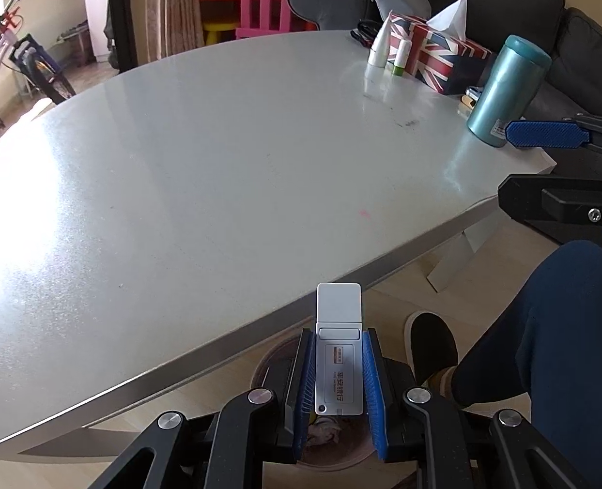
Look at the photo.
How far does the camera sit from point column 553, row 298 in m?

It's 0.200 metres away.

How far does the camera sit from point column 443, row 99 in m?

It's 0.396 metres away.

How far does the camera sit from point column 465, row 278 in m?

It's 0.734 metres away.

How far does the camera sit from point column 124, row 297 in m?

It's 0.191 metres away.

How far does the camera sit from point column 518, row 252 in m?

It's 0.799 metres away.

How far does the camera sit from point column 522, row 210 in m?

It's 0.090 metres away.

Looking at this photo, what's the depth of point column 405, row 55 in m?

Point column 405, row 55 sits about 0.394 metres away.

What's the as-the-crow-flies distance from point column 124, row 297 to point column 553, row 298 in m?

That's roughly 0.365 metres.

